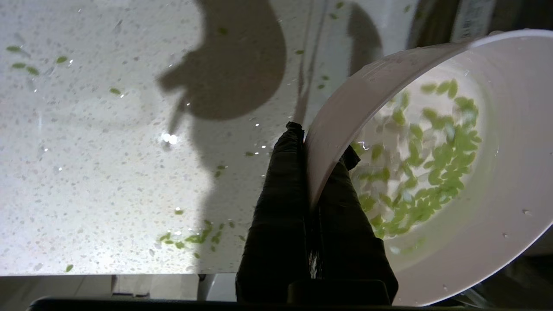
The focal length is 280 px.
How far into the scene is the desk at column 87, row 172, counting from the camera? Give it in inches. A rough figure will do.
10 in.

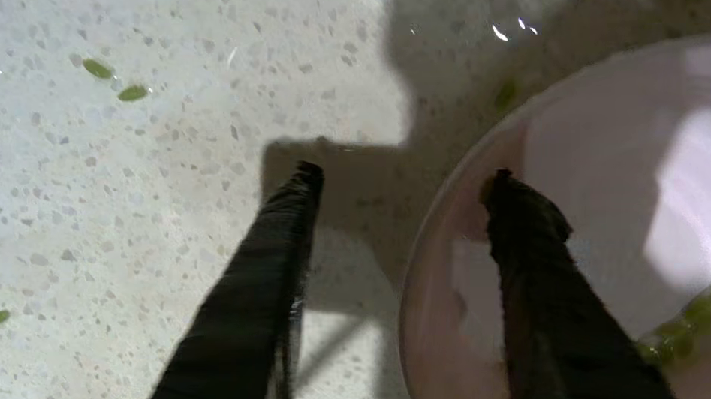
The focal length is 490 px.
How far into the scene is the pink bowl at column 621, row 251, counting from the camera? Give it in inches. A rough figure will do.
6 in.

